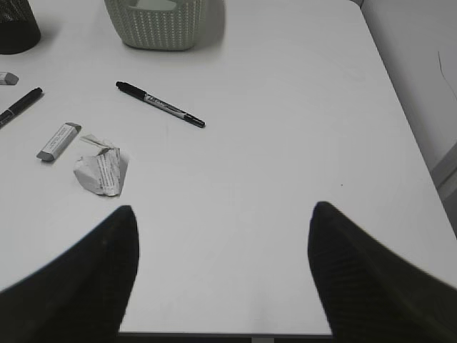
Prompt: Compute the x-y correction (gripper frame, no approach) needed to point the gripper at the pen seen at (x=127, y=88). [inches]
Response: left: 5.0 in, then down: 1.5 in

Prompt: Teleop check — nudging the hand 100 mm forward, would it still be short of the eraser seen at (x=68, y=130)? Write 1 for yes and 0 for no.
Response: 1

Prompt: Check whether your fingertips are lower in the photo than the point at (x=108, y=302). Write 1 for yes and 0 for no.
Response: 0

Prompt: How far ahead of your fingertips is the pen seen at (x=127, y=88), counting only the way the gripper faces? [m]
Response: 0.374 m

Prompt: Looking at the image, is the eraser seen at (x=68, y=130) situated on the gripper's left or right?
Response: left

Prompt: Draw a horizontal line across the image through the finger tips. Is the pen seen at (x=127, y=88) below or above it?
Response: above

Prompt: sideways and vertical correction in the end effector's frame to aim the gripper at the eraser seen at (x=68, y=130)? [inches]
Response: left: 7.2 in, then down: 2.8 in

